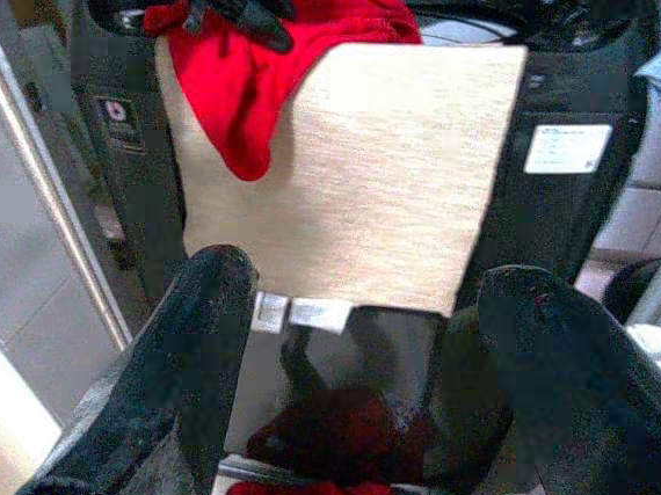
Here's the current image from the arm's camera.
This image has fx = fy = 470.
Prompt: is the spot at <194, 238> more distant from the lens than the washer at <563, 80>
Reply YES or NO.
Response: YES

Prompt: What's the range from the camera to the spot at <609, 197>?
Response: 43.1 cm

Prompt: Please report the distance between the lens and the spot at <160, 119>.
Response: 46.3 cm

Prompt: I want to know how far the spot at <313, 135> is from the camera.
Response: 42.3 cm

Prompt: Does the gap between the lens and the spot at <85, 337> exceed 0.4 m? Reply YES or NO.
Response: YES

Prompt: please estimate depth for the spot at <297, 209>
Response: 46.9 cm

